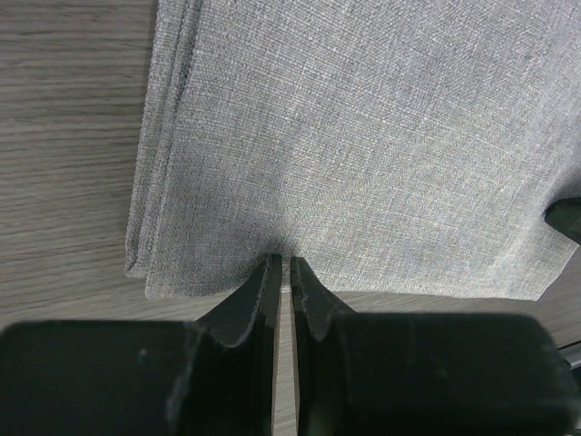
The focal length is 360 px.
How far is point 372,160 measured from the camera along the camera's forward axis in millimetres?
143

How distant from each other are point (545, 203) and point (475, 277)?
0.056 m

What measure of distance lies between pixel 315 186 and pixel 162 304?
79mm

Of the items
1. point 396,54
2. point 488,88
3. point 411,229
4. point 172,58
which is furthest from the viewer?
point 411,229

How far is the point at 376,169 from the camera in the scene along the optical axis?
14.6 centimetres

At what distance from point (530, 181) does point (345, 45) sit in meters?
0.128

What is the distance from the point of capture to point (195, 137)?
0.376ft

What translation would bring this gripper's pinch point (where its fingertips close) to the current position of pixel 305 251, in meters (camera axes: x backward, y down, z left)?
(-0.004, -0.005, -0.009)

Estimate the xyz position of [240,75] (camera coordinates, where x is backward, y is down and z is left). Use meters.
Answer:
(-0.111, -0.045, 0.016)

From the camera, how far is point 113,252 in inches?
5.01

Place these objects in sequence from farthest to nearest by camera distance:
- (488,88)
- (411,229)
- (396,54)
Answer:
(411,229), (488,88), (396,54)

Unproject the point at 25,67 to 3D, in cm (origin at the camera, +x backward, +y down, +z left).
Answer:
(-9.3, -4.0, 7.0)

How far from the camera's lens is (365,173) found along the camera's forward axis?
0.145m

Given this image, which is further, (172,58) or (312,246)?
(312,246)

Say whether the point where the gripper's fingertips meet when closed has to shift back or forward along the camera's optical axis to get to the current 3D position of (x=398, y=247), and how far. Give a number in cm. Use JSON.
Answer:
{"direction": "forward", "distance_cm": 2.2}

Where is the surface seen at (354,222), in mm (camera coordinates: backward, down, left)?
(-155, 1, -27)

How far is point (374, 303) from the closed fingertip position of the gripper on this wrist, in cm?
6.7

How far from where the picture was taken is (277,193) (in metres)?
0.135

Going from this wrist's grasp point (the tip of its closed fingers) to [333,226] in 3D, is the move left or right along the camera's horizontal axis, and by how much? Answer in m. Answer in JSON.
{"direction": "right", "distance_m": 0.021}

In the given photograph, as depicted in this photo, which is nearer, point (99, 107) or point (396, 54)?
point (99, 107)

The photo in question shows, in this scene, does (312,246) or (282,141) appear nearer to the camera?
(282,141)

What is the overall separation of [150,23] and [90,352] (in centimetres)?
9.5

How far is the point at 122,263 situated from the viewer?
13.0cm

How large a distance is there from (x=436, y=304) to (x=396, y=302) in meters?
0.034

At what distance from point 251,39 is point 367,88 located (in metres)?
0.045

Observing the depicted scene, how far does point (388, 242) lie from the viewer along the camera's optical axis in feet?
0.549

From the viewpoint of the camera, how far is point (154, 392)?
30 millimetres
